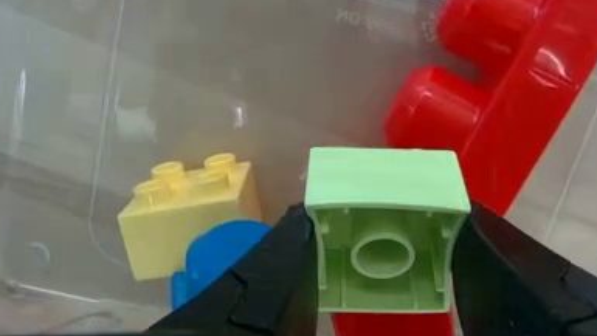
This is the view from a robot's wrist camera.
Operator: What's the range from the camera to point (x=253, y=276), in centimetres? Format: JSON
Robot: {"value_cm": 7.4}
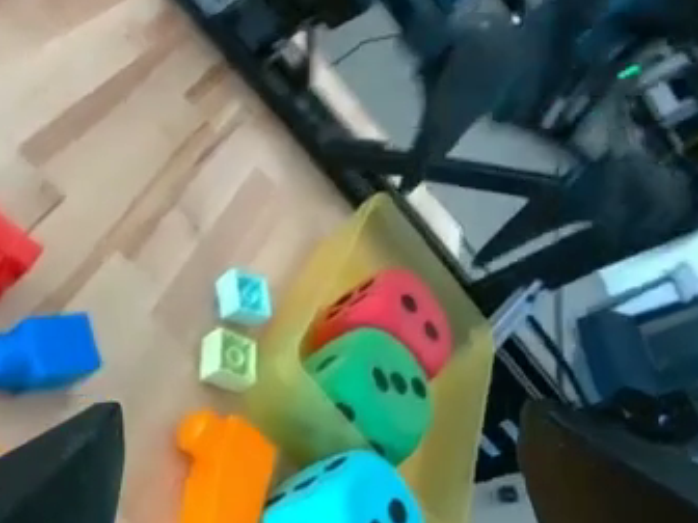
Operator: What's the range from the camera to point (x=462, y=470), in centimetres? Format: JSON
Robot: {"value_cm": 51.1}
